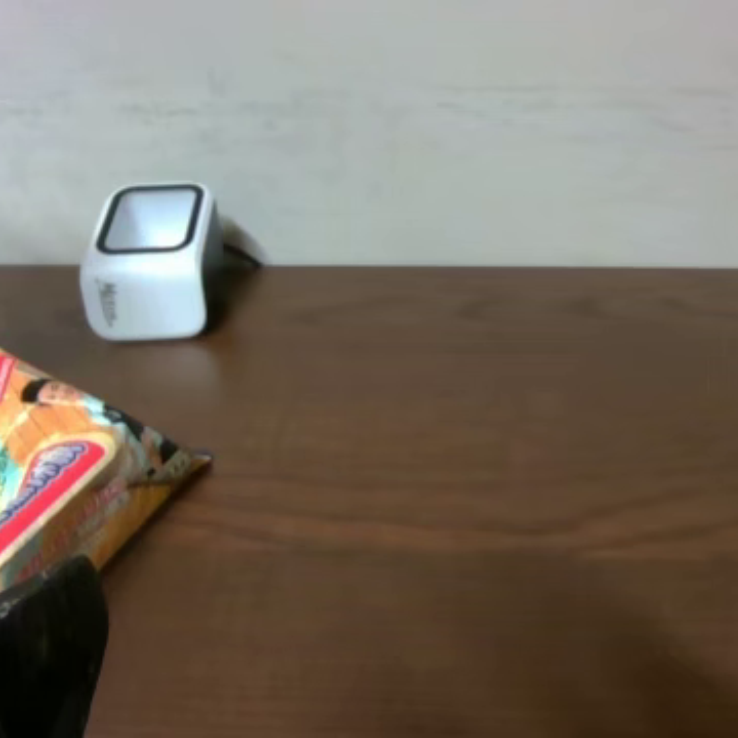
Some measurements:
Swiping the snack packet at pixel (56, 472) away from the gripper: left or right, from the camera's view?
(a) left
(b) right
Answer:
a
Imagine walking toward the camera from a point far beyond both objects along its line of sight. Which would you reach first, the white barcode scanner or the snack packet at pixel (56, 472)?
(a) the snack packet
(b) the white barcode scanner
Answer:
b
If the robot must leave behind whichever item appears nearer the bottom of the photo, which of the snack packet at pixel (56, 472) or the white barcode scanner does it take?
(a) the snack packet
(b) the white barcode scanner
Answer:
b
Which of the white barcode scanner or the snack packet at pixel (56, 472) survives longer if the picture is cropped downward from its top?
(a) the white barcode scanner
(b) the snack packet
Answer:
b
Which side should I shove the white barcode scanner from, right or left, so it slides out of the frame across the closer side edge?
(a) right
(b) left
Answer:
a
